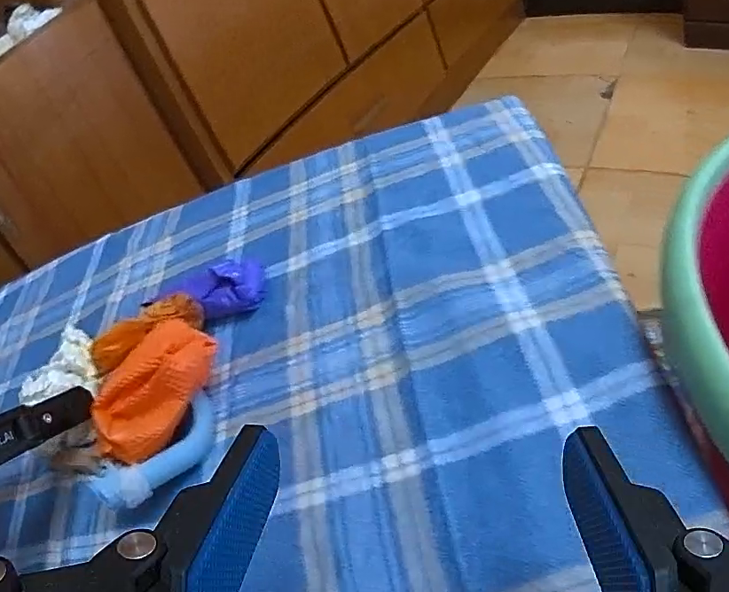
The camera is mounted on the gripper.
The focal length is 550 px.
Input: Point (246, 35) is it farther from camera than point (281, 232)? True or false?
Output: True.
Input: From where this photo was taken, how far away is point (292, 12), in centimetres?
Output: 97.9 cm, roughly.
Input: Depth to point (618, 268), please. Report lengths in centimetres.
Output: Its depth is about 94.8 cm.
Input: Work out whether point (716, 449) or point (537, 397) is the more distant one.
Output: Point (537, 397) is further.
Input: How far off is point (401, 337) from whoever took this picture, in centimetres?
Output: The camera is 24.9 cm from point (401, 337).
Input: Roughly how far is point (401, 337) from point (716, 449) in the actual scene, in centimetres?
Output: It comes to 14.4 cm.
